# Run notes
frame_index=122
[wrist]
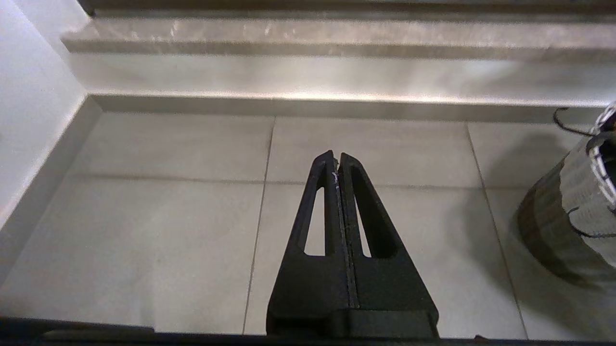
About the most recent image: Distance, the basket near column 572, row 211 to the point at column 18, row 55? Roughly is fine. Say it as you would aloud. one thousand two hundred nineteen millimetres
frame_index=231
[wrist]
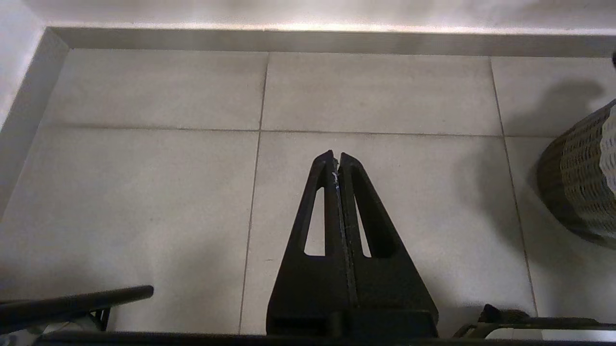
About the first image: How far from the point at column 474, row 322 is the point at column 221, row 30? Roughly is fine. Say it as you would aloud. eight hundred eighty-two millimetres
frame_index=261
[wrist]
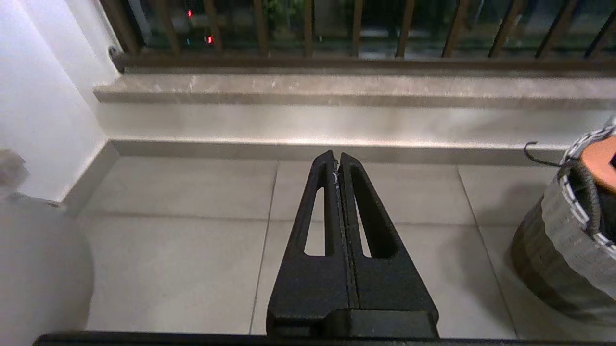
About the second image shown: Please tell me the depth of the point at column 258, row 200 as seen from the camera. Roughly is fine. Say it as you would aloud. seven hundred eighteen millimetres
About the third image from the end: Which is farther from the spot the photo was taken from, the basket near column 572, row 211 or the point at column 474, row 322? the point at column 474, row 322
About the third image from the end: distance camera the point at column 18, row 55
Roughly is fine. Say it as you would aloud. seven hundred forty-eight millimetres
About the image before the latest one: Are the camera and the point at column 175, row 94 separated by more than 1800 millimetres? no
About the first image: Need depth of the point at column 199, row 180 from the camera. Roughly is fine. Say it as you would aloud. eight hundred sixty-five millimetres
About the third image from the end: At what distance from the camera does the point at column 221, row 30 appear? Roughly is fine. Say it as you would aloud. seven hundred seventy millimetres
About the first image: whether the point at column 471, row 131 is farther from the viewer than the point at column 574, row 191 yes
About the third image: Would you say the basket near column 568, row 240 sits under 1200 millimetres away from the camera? yes
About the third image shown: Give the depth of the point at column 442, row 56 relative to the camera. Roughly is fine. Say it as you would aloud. eight hundred fifty-six millimetres
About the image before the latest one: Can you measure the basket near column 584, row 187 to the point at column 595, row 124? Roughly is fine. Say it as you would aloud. one hundred eleven millimetres
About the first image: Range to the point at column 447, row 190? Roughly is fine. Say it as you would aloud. eight hundred thirty-two millimetres
